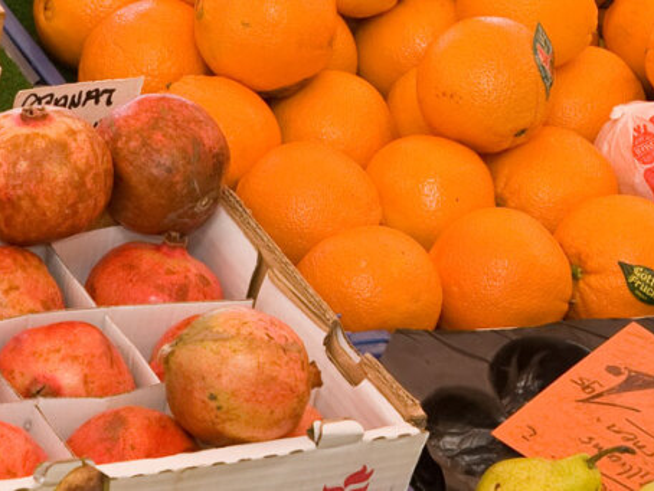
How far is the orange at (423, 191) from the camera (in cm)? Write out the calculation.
Edges: (371, 179), (493, 180)
Physical size: about 17.7 cm
Size in the image = sqrt((493 - 371)^2 + (180 - 179)^2) = 122 px
Focal length: about 1610 px
Depth = focal length * physical size / size in the image = 1610 * 17.7 / 122 = 233.6 cm
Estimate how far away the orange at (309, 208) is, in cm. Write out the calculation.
Edges: (278, 146), (337, 233)
Physical size: about 14.6 cm
Size in the image = sqrt((337 - 278)^2 + (233 - 146)^2) = 105 px
Depth = focal length * physical size / size in the image = 1610 * 14.6 / 105 = 223.9 cm
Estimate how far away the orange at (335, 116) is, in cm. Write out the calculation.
Edges: (276, 116), (391, 117)
Physical size: about 17.4 cm
Size in the image = sqrt((391 - 276)^2 + (117 - 116)^2) = 115 px
Depth = focal length * physical size / size in the image = 1610 * 17.4 / 115 = 243.6 cm
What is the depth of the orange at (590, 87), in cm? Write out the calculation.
Edges: (548, 124), (626, 64)
Physical size: about 16.3 cm
Size in the image = sqrt((626 - 548)^2 + (124 - 64)^2) = 98 px
Depth = focal length * physical size / size in the image = 1610 * 16.3 / 98 = 267.8 cm
